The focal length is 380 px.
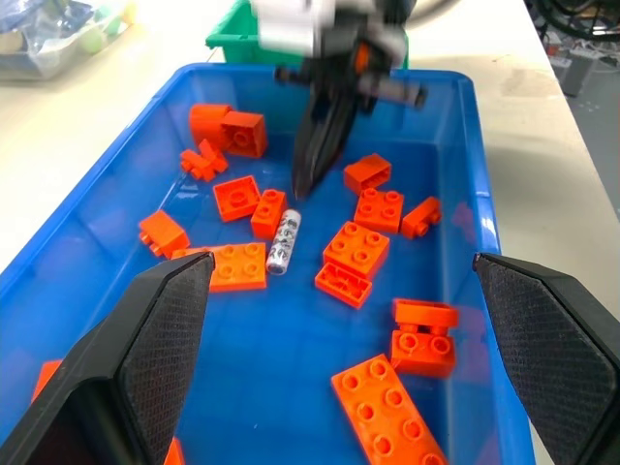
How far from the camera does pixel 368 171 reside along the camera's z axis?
27.1cm

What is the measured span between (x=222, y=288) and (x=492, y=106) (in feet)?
0.983

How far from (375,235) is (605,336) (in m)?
0.165

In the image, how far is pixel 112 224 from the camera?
23.4 centimetres

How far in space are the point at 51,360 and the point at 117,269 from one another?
63 mm

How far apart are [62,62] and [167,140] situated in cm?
27.6

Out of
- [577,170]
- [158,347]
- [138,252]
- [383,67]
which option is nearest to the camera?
[158,347]

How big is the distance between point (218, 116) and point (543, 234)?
24.9cm

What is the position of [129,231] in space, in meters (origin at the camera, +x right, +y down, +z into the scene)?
(-0.118, -0.003, 0.248)

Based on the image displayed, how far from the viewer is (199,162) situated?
0.291 m

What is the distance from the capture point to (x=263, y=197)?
25.8 centimetres

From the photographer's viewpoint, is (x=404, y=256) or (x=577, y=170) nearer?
(x=404, y=256)

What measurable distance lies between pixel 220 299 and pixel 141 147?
0.120m

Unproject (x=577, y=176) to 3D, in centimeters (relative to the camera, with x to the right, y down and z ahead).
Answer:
(20.4, -4.5, 28.9)

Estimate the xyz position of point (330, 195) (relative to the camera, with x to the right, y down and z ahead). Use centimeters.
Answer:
(1.5, -2.9, 27.5)

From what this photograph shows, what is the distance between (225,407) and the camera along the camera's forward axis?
0.619 feet

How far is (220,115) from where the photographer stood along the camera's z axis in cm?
30.0

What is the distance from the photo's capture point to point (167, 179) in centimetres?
28.4

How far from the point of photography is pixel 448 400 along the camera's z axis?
7.04 inches

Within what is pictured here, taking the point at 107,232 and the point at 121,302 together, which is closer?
the point at 121,302

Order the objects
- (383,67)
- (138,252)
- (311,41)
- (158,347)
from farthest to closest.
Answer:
(138,252) → (383,67) → (311,41) → (158,347)

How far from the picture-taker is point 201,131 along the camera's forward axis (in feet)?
0.997
